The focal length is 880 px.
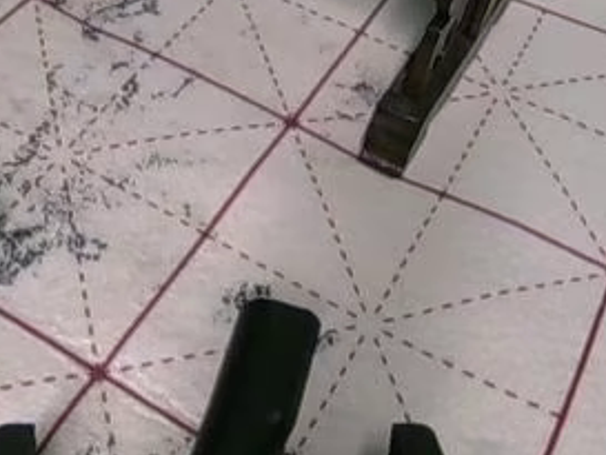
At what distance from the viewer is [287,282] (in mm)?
235

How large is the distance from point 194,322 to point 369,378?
0.149 ft

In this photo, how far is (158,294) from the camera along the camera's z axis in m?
0.23

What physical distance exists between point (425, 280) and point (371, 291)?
0.050ft

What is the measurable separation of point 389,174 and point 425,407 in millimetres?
73

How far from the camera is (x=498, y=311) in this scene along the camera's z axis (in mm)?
239

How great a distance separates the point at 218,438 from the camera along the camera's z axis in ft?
0.62

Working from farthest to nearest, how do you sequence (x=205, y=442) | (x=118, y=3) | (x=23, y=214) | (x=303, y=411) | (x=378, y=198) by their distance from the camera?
(x=118, y=3) → (x=378, y=198) → (x=23, y=214) → (x=303, y=411) → (x=205, y=442)

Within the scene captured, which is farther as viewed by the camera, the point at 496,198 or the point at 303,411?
the point at 496,198

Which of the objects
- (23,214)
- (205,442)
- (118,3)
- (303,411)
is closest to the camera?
(205,442)

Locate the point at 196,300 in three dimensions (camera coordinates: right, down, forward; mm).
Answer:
(-28, 19, 228)

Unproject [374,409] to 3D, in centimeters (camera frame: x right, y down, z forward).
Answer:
(1.6, 4.4, 21.8)

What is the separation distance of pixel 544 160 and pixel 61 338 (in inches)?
5.99

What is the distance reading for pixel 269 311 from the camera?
20.7 centimetres

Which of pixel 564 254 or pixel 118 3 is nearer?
pixel 564 254

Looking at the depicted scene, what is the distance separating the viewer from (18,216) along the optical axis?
0.769 feet

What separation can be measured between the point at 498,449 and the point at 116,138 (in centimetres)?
13.3

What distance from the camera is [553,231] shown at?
258 mm

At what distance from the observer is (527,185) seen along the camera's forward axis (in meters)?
0.27

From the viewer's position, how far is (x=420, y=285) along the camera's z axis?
241mm

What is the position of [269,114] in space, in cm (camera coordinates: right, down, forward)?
(-1.1, -3.5, 27.0)

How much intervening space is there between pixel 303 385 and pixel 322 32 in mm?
138

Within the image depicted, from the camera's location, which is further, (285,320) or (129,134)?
(129,134)
